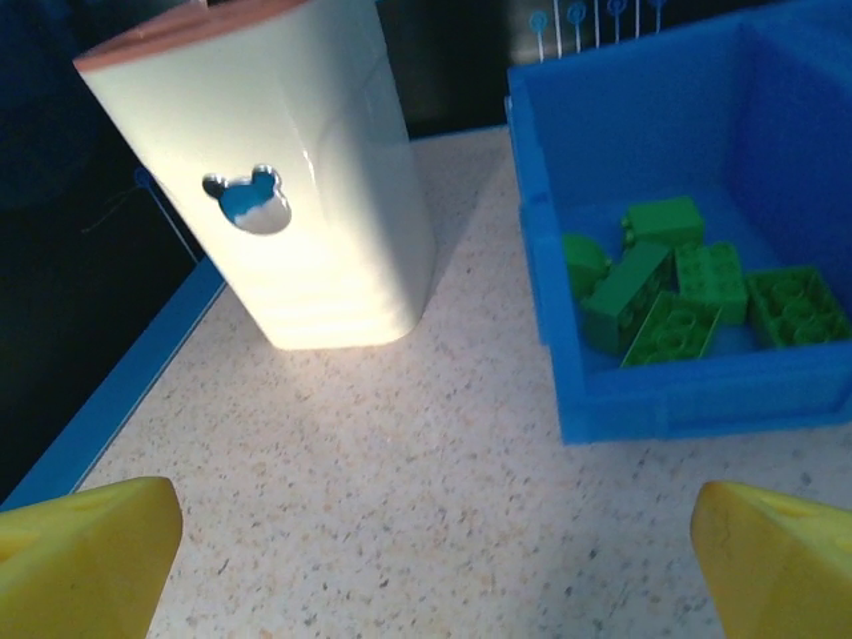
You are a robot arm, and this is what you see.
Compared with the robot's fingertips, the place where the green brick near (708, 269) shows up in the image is higher.
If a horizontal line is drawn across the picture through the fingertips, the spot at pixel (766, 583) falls below it.
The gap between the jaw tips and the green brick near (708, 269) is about 26 centimetres.
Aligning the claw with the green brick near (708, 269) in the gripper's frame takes 15 centimetres to the right and 3 centimetres down.
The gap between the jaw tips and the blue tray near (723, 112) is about 36 centimetres.
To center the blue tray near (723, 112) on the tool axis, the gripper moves 19 centimetres to the right and 4 centimetres up.
